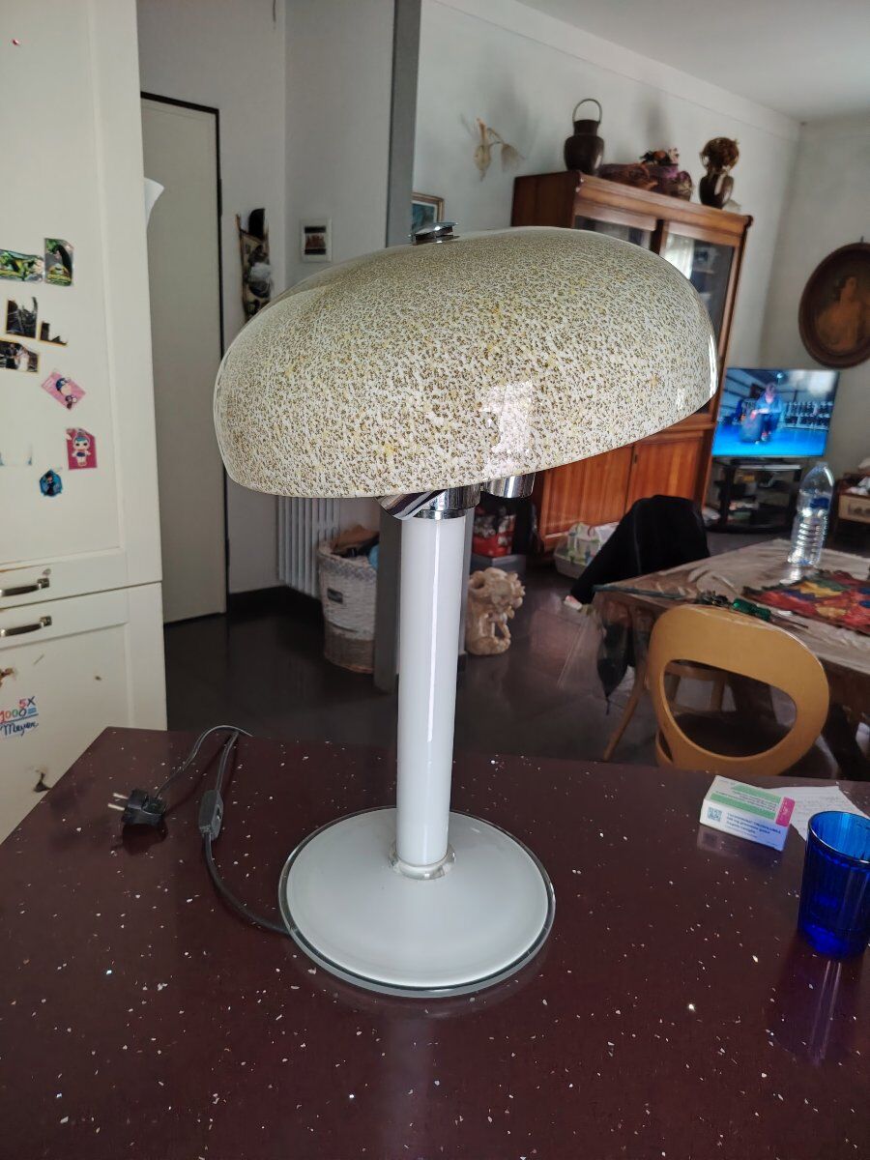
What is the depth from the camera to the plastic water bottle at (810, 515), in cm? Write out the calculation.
Edges: (821, 461), (803, 568)
Physical size parallel to the image plane ≈ 32.2 cm
Size in the image = √((821 − 803)² + (568 − 461)²) = 109 px
Focal length ≈ 800 px
Depth = focal length × physical size / size in the image = 800 × 32.2 / 109 = 236.3 cm
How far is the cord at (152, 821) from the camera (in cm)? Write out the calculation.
Edges: (224, 725), (264, 931)
Physical size parallel to the image plane ≈ 20.2 cm
Size in the image = √((264 − 224)² + (931 − 725)²) = 210 px
Depth = focal length × physical size / size in the image = 800 × 20.2 / 210 = 77.0 cm
